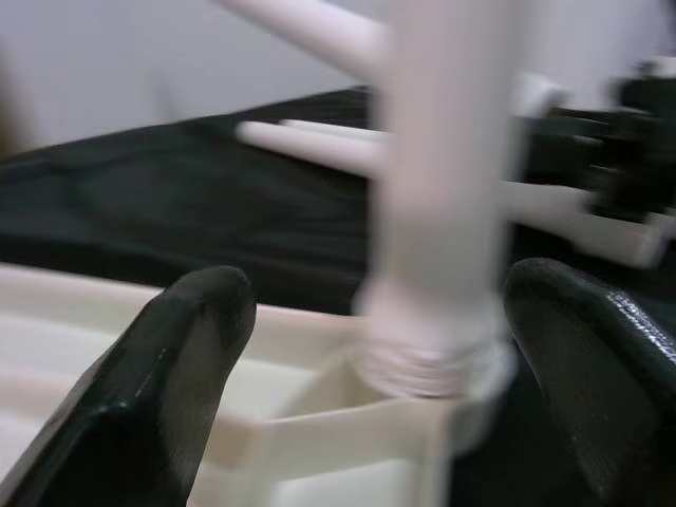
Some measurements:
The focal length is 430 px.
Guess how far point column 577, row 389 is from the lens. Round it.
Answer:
about 0.08 meters
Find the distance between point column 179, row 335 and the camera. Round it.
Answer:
about 0.07 meters
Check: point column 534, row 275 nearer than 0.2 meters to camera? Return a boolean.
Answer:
true
